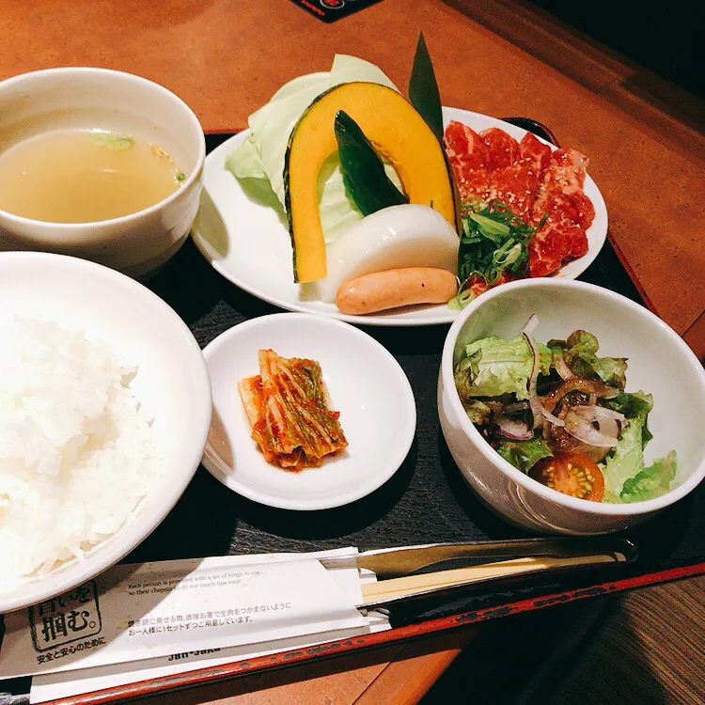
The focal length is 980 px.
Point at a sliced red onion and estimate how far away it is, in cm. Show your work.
Pixel: (533, 369)
Opposite edges: (531, 314), (536, 427)
Size in the image = sqrt((536 - 531)**2 + (427 - 314)**2) = 113 px
Physical size ~ 4.9 cm
Depth = focal length * physical size / size in the image = 980 * 4.9 / 113 = 42.5 cm
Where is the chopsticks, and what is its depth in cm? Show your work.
Pixel: (471, 576)
Opposite edges: (362, 593), (612, 556)
Size in the image = sqrt((612 - 362)**2 + (593 - 556)**2) = 253 px
Physical size ~ 10.0 cm
Depth = focal length * physical size / size in the image = 980 * 10.0 / 253 = 38.7 cm
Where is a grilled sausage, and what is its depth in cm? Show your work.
Pixel: (396, 289)
Opposite edges: (336, 298), (456, 280)
Size in the image = sqrt((456 - 336)**2 + (298 - 280)**2) = 121 px
Physical size ~ 6.0 cm
Depth = focal length * physical size / size in the image = 980 * 6.0 / 121 = 48.6 cm
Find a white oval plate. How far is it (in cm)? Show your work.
Pixel: (268, 238)
Opposite edges: (195, 241), (606, 232)
Size in the image = sqrt((606 - 195)**2 + (241 - 232)**2) = 411 px
Physical size ~ 21.8 cm
Depth = focal length * physical size / size in the image = 980 * 21.8 / 411 = 52.0 cm
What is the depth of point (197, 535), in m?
0.395
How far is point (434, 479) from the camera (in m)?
0.433
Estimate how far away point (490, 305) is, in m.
0.438
